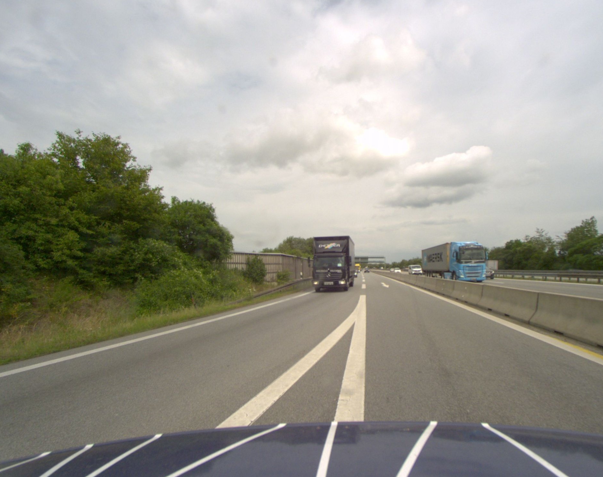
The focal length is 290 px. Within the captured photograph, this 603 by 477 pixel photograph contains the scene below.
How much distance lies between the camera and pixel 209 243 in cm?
1800

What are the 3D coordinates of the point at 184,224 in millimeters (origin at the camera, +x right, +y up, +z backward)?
(-6531, 649, -17851)

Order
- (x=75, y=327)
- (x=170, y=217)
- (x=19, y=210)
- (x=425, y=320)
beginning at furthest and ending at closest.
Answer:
(x=170, y=217), (x=19, y=210), (x=75, y=327), (x=425, y=320)

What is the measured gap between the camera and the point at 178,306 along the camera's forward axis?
45.5 feet

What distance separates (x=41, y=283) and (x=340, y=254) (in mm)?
14481

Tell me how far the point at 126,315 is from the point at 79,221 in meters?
4.12

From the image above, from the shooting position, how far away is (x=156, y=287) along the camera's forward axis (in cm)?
1470

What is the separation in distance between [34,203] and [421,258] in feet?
129

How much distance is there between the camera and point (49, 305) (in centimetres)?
1102

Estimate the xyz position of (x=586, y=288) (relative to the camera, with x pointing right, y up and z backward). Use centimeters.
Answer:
(1781, -303, -1610)

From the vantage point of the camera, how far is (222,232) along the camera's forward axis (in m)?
18.5

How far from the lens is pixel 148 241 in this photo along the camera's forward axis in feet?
49.0

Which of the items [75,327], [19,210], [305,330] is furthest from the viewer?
[19,210]

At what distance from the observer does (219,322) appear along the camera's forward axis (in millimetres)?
9994

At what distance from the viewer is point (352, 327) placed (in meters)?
7.87

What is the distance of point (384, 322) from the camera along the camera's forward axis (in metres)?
8.38

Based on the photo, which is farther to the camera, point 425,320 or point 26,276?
point 26,276

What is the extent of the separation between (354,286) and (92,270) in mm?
17425

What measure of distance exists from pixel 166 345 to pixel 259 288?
15.7m

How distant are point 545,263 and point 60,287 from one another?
83348mm

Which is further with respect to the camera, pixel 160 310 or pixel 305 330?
pixel 160 310

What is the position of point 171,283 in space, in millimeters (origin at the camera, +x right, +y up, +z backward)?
(-6122, -2264, -14730)

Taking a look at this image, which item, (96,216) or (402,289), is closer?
(96,216)
